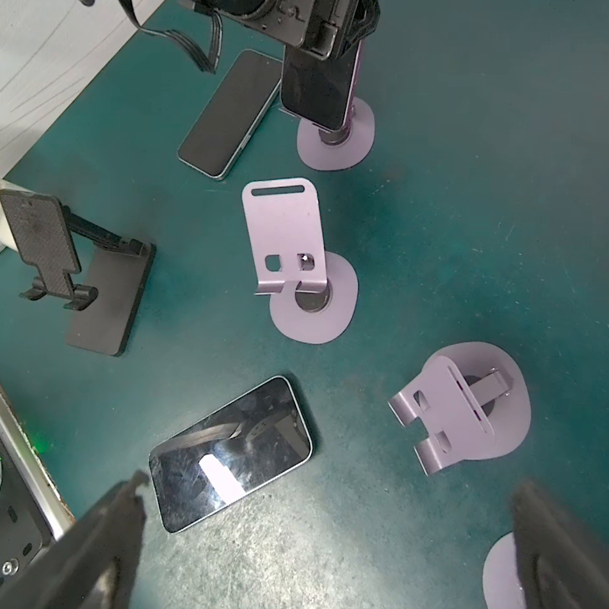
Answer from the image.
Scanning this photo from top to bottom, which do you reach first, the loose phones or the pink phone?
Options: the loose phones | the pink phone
the pink phone
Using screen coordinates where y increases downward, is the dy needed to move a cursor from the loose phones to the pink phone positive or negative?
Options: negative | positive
negative
